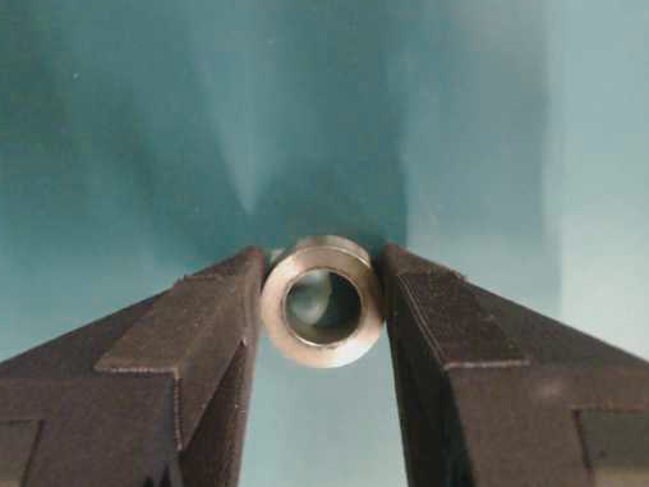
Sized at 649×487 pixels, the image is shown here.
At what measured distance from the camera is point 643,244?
0.518 ft

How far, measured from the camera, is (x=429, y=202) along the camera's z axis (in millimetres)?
156

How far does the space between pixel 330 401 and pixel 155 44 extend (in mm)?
78

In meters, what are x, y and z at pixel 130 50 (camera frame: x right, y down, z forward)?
(-0.035, -0.035, 0.149)

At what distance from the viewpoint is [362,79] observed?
15.1 centimetres

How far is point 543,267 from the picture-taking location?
159mm

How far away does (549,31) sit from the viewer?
0.149m

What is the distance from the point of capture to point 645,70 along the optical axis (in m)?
0.150

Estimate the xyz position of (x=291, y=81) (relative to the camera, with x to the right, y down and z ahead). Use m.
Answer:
(-0.006, -0.030, 0.152)

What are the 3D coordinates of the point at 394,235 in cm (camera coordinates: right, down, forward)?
(1.3, -0.1, 15.7)

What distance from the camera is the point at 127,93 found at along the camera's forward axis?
151 mm

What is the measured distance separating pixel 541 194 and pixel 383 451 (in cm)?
6.2

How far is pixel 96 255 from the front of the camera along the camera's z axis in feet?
0.522

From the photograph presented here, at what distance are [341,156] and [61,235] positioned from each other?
0.184 ft

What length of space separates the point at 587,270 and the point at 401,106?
4.9 cm

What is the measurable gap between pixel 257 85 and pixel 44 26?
4.0 centimetres

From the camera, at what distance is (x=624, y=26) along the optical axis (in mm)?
148
